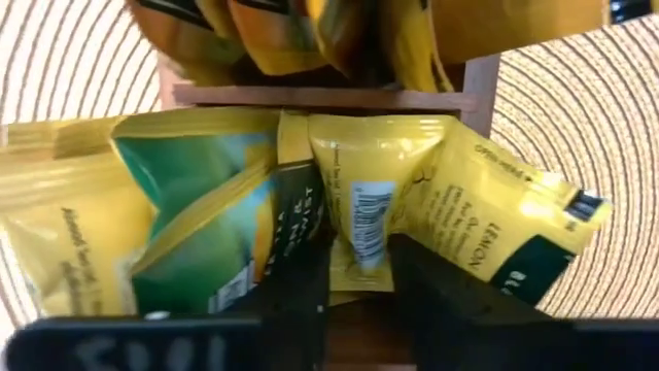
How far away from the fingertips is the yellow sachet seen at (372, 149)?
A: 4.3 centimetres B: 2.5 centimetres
A

